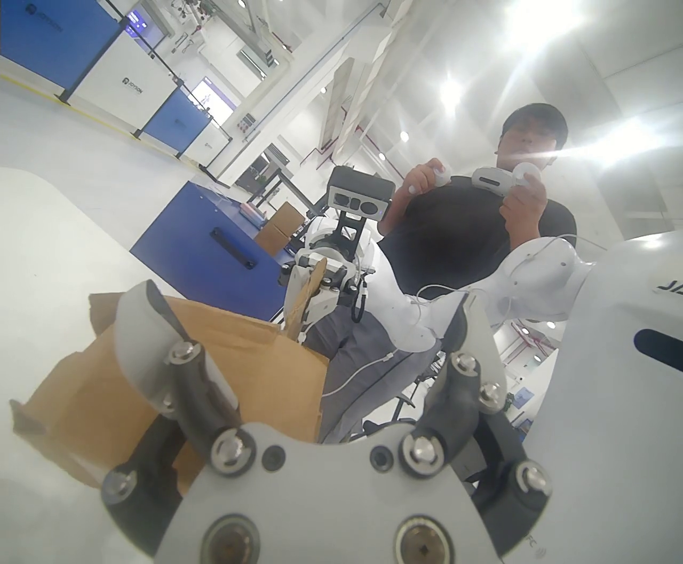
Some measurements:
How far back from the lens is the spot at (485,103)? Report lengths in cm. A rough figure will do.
Maybe 451 cm.
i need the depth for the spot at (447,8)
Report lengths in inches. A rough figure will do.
Roughly 152 in from the viewpoint.
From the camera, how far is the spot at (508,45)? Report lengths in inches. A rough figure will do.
Estimated at 142 in.
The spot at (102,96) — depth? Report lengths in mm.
I'd estimate 2875 mm.
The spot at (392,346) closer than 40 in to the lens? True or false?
true
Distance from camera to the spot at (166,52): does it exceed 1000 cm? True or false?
false
